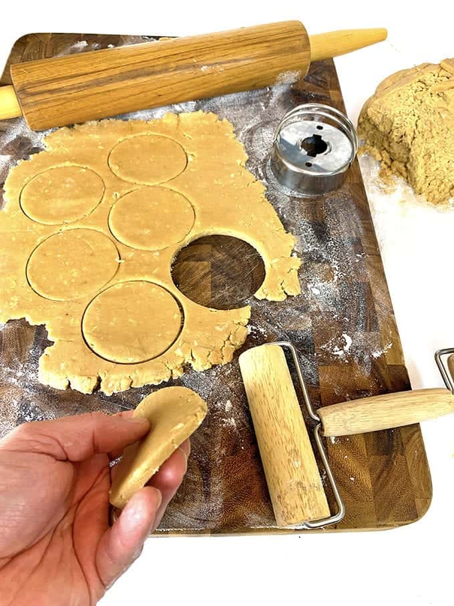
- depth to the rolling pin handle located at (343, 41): 71.7 cm
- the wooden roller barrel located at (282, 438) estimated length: 10.9 cm
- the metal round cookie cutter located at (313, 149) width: 6.4 cm
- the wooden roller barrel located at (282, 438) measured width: 3.0 cm
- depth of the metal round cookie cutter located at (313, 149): 64.6 cm
